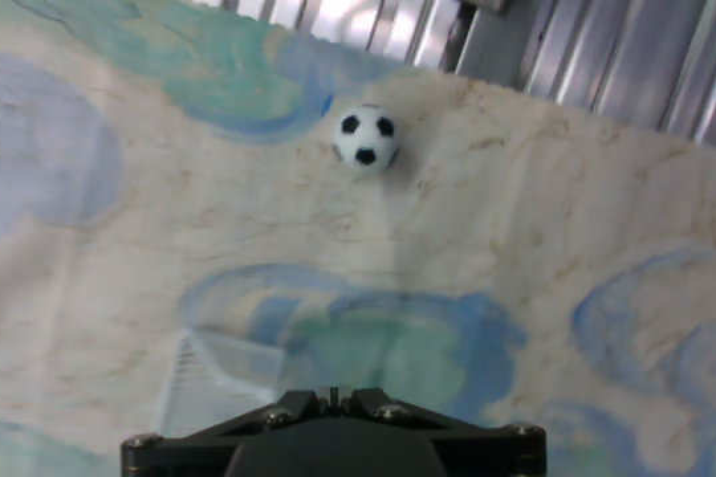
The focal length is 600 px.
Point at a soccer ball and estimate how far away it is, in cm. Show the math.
Location: (365, 141)
Opposite edges: (365, 105), (365, 172)
Size in the image = 172 - 105 = 67 px
Actual size ≈ 3.3 cm
Distance from the camera = focal length × actual size / size in the image = 600 × 3.3 / 67 = 29.6 cm
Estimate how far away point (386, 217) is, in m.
0.325
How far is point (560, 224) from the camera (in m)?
0.327
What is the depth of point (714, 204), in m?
0.327
